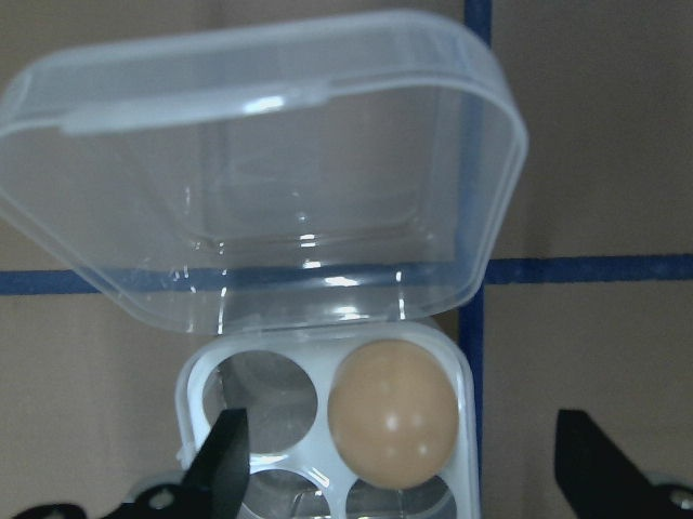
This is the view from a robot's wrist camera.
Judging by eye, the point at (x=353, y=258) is 0.197 meters from the camera.
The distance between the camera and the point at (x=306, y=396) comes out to 0.194 meters.
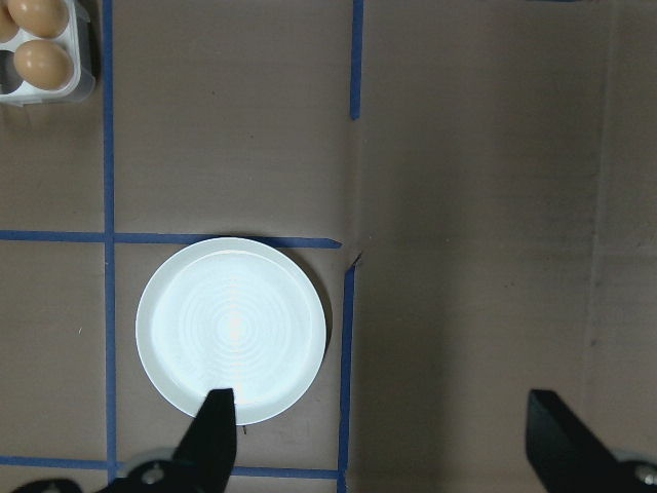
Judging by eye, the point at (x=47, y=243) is 0.466 meters from the camera.
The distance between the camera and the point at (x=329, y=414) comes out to 0.473 meters.
